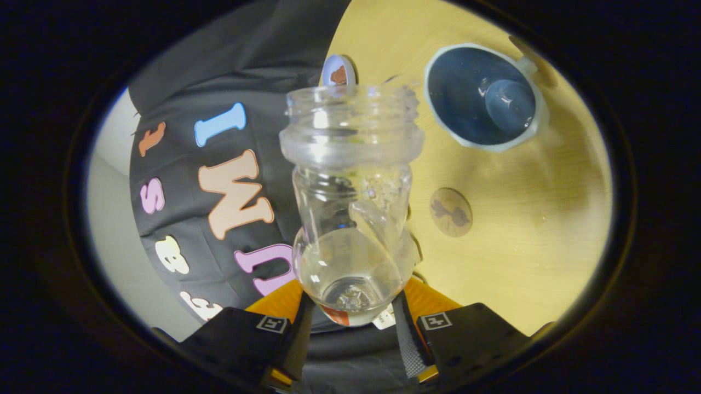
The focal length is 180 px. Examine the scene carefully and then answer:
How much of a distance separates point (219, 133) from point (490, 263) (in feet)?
3.43

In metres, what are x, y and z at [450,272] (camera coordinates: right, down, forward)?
(0.176, 0.146, 0.274)

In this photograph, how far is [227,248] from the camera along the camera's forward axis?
63.0 cm

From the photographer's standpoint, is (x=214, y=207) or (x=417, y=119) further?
(x=214, y=207)

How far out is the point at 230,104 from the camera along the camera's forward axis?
1.941ft

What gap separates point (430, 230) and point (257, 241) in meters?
0.68

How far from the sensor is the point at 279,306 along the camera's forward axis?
0.08m

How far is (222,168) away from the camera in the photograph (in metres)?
0.62

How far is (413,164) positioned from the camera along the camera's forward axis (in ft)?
0.96

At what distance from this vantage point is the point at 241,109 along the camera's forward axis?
0.61 meters

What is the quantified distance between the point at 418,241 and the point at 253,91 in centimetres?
101.4

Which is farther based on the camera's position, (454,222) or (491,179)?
(454,222)

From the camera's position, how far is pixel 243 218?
0.65 m

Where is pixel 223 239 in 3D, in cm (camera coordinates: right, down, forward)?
(-58.8, 18.4, 62.5)

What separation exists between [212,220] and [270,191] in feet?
1.09

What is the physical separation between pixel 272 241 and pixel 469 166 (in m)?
0.74

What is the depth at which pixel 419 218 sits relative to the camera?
1.065 feet

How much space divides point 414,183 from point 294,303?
287 mm

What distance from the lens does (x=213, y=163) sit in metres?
0.60

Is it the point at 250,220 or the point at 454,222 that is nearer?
the point at 454,222

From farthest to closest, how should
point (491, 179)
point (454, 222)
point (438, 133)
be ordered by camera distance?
point (454, 222) > point (438, 133) > point (491, 179)

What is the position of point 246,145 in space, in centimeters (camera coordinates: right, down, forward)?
(-47.5, -29.2, 64.4)

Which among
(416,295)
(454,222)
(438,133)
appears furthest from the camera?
(454,222)
